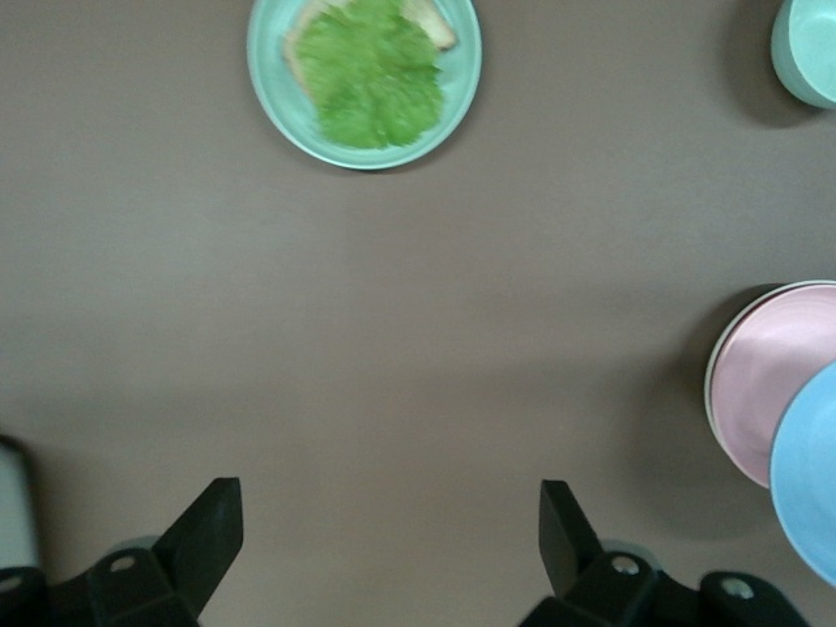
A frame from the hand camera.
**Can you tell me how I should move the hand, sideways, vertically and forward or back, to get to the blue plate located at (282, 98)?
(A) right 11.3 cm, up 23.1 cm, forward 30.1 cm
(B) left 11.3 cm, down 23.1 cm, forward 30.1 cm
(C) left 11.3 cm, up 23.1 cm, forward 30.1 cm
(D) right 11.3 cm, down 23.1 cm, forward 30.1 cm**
C

